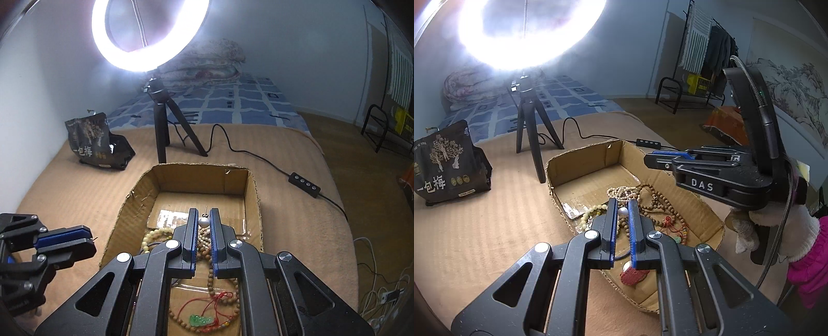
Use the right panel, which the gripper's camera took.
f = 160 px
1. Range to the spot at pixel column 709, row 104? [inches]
103.9 inches.
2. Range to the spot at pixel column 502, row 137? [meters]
0.369 meters.
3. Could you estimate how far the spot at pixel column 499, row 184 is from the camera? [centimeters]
25.2 centimeters.
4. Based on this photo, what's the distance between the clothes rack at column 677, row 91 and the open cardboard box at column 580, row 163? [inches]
69.0 inches.
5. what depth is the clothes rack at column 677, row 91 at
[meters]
1.643 meters.
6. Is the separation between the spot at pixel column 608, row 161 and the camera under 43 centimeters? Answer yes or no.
Yes.
